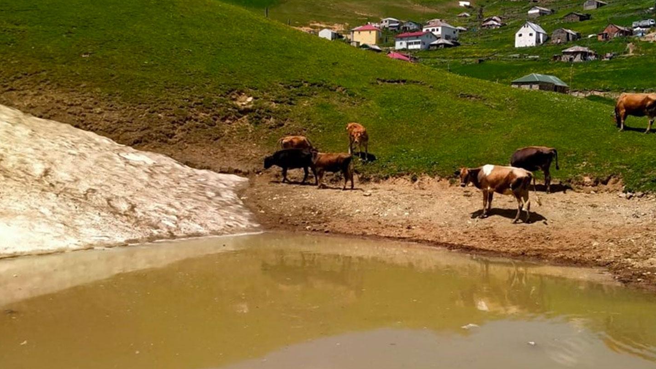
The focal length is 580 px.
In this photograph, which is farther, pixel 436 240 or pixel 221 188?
pixel 221 188

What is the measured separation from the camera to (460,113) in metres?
32.2

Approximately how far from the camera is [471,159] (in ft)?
84.1

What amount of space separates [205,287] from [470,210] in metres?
11.1

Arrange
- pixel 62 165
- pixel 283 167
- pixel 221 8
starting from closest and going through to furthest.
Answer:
pixel 62 165 → pixel 283 167 → pixel 221 8

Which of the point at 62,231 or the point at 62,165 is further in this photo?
the point at 62,165

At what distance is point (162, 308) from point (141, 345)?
198cm

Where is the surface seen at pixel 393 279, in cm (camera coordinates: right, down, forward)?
(160, 231, 1421)

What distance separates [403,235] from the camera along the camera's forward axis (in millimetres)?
19337

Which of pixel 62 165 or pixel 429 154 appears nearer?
pixel 62 165

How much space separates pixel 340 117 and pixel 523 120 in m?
9.61

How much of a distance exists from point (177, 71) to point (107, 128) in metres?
7.90

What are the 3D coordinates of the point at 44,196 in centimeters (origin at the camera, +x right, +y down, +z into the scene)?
(-891, 37, 1819)

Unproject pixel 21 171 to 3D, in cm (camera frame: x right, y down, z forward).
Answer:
(-1016, -45, 1915)

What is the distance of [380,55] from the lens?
43.2 metres

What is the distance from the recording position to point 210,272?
14.3 meters

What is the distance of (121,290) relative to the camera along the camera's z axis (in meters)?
12.4

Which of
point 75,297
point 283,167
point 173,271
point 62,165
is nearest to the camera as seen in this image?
point 75,297

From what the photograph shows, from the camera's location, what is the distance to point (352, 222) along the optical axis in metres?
20.7

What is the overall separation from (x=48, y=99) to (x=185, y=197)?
37.5 feet

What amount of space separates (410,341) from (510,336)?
1.84 m

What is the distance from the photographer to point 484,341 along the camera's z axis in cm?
986

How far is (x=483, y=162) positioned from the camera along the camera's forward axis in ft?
83.3
